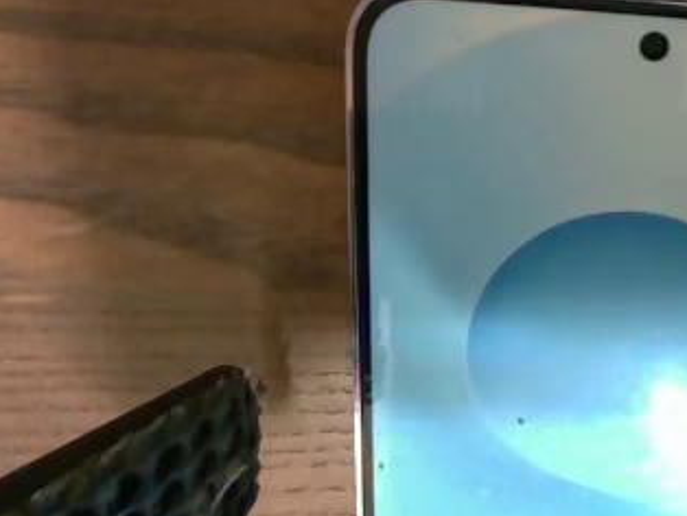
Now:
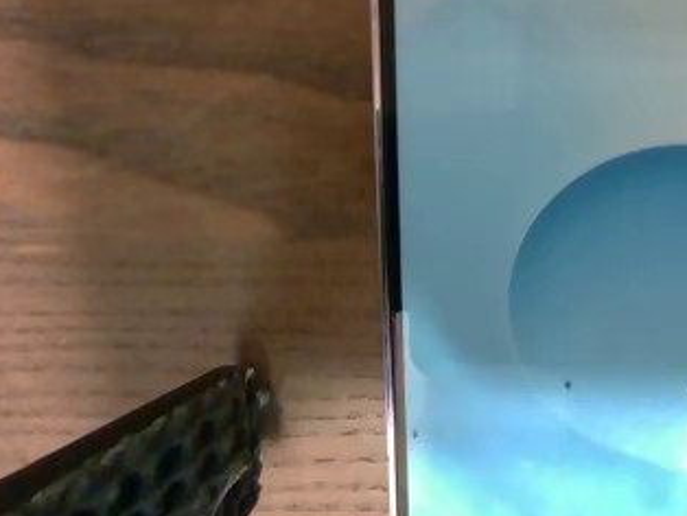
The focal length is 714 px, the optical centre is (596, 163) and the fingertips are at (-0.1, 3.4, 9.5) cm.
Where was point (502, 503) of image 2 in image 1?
out of view
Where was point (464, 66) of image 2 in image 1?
[430, 143]
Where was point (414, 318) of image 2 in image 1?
[383, 363]
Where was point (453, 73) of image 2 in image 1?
[420, 148]
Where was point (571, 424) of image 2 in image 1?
[524, 456]
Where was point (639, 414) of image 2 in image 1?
[584, 445]
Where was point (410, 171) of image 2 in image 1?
[380, 233]
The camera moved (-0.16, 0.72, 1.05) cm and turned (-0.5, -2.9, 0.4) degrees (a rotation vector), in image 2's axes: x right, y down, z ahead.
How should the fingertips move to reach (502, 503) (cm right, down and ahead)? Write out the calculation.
In image 1: out of view, so can't triangulate
Estimated depth ~ 9.1 cm
Right of the camera = (x - centre x) * depth / focal length = (502 - 596) * 9.1 / 714 = -1.2 cm
Down from the camera = (y - centre y) * depth / focal length = (503 - 163) * 9.1 / 714 = 4.3 cm
Offset = (right, down, depth) - fingertips = (-1.2, 4.3, 9.1) - (-0.1, 3.4, 9.5) = (-1.1, 0.9, -0.4) cm
Between the fingers? yes
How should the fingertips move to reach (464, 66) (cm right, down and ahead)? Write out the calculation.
In image 1: (430, 143)
Lens distortion: small
Without the rotation = (430, 143) rotated by (0.5, 2.9, -0.4) degrees = (467, 138)
Disparity in y = 138 - 66 = 72 px
Pixels from centre = 138 - 163 = -25 px
Depth = (focal length * move down - pixels from centre * move ahead) / disparity = (714 * 0.72 - (-25) * 1.05) / 72 = (514.08 - (-26.25)) / 72 = 540.33 / 72 = 7.5 cm
Right of the camera = (x - centre x) * depth / focal length = (464 - 596) * 7.5 / 714 = -1.4 cm
Down from the camera = (y - centre y) * depth / focal length = (66 - 163) * 7.5 / 714 = -1.0 cm
Offset = (right, down, depth) - fingertips = (-1.4, -1.0, 7.5) - (-0.1, 3.4, 9.5) = (-1.3, -4.4, -2.0) cm
Between the fingers? no
